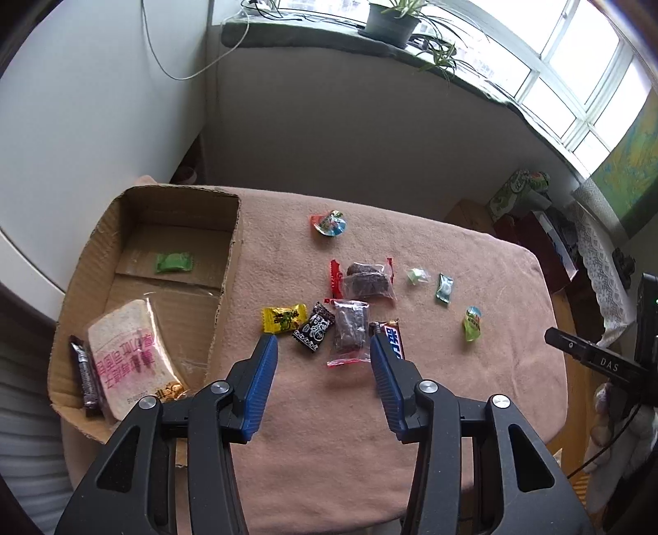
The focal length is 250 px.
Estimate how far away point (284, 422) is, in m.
0.208
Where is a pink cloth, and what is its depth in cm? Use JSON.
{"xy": [329, 432], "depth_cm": 21.2}
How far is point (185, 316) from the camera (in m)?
0.231
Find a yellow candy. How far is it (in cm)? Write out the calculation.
Position in the image: (284, 318)
Endpoints: (262, 322), (307, 317)
Span in the image = sqrt((307 - 262)^2 + (322 - 317)^2) = 45 px
Actual span ≈ 4.8 cm
Distance from the camera = focal length * actual span / span in the image = 250 * 4.8 / 45 = 26.7 cm
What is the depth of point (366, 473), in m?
0.195
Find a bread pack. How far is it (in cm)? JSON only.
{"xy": [128, 350], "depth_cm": 16.7}
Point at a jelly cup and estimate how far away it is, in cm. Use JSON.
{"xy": [329, 224], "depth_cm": 31.1}
